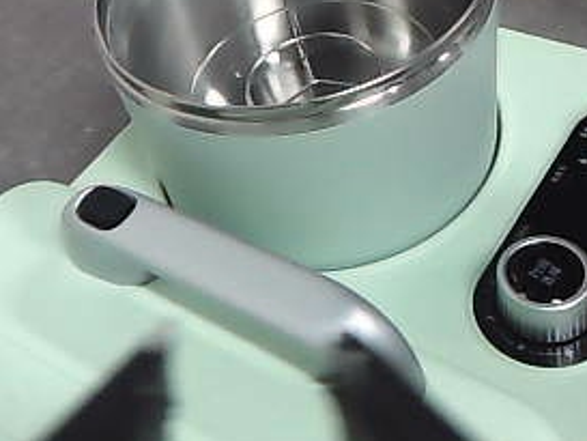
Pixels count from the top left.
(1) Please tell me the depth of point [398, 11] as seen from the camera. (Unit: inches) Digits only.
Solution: 16.6
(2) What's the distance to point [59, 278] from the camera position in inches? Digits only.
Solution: 14.8
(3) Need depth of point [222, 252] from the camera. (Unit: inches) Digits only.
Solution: 12.5
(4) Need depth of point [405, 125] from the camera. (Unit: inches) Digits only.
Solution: 13.5
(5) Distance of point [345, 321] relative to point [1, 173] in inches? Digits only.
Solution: 12.3
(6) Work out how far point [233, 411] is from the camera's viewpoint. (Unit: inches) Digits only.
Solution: 12.8
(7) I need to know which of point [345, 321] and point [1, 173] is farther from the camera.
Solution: point [1, 173]
